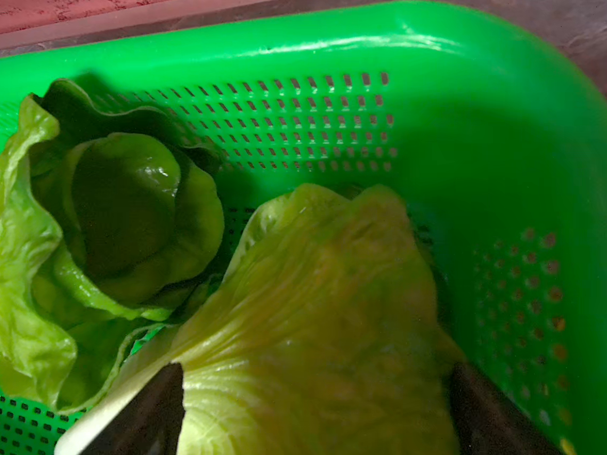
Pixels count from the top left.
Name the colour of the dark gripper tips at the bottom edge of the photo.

The gripper tips are black.

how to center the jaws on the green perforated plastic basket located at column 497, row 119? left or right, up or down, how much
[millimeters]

Right: 60 millimeters; up: 53 millimeters.

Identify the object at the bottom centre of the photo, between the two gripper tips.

It is a leafy green vegetable that looks like lettuce.

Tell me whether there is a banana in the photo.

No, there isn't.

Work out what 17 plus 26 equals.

17 plus 26 equals 43.

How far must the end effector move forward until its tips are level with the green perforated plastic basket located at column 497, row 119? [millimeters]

Around 52 millimeters.

